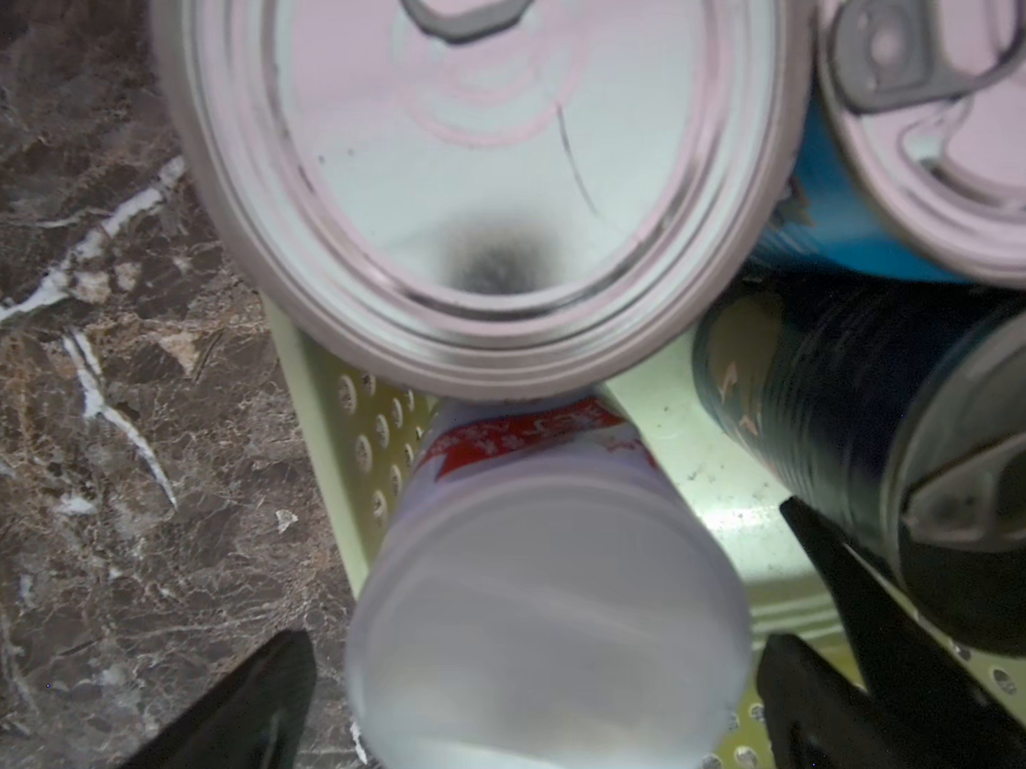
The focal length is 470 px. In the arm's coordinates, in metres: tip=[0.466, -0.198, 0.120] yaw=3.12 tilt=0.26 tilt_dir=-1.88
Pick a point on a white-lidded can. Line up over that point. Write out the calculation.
White-lidded can: at (547, 649)
Going straight down, the gripper lands at: (535, 657)
Offset right in the image ≈ 0.001 m
Offset up in the image ≈ 0.020 m
Image right, in the arm's axes = (cos(yaw), sin(yaw)) = (cos(3.12), sin(3.12)) = (-1.000, 0.022)
Image up, in the arm's axes = (-sin(yaw), cos(yaw)) = (-0.022, -1.000)
Move = offset right · image right + offset up · image up = 0.001 · (-1.000, 0.022) + 0.020 · (-0.022, -1.000) = (-0.001, -0.020) m
Goal = tip + move = (0.466, -0.198) + (-0.001, -0.020) = (0.465, -0.218) m
Length of the move = √((-0.001)² + (-0.020)²) = 0.02002 m
Lined up before the move (within 0.02 m)? 0.02002 ≥ 0.02, so no
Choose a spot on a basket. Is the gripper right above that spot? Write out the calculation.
Basket: at (729, 478)
Going straight down, the gripper lands at: (535, 657)
Offset right in the image ≈ 0.091 m
Offset up in the image ≈ -0.007 m, after correcting for the viewing angle (in raw pixels, the point is above the landing spot)
Image right, in the arm's axes = (cos(yaw), sin(yaw)) = (cos(3.12), sin(3.12)) = (-1.000, 0.022)
Image up, in the arm's axes = (-sin(yaw), cos(yaw)) = (-0.022, -1.000)
Move = offset right · image right + offset up · image up = 0.091 · (-1.000, 0.022) + (-0.007) · (-0.022, -1.000) = (-0.091, 0.009) m
Goal = tip + move = (0.466, -0.198) + (-0.091, 0.009) = (0.375, -0.189) m
Length of the move = √((-0.091)² + 0.009²) = 0.091 m
Lined up (within 0.02 m)? 0.091 ≥ 0.02, so no
